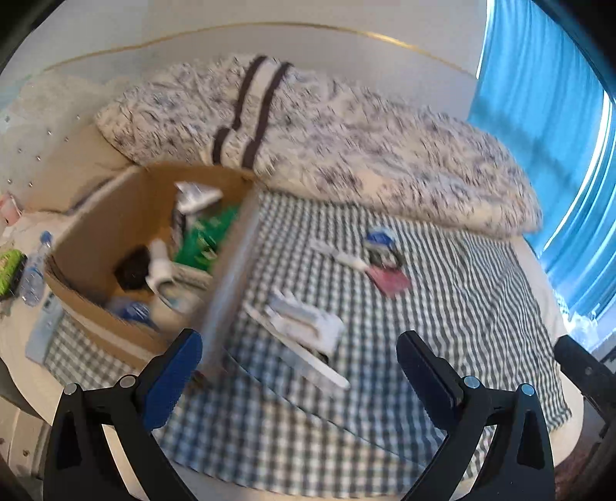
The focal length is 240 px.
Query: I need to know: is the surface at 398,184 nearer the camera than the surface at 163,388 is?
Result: nope
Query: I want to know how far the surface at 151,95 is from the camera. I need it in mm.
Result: 523 millimetres
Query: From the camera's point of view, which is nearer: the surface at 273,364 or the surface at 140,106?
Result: the surface at 273,364
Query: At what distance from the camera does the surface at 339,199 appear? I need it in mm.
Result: 528 millimetres
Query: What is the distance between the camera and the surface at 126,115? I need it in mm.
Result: 504 millimetres
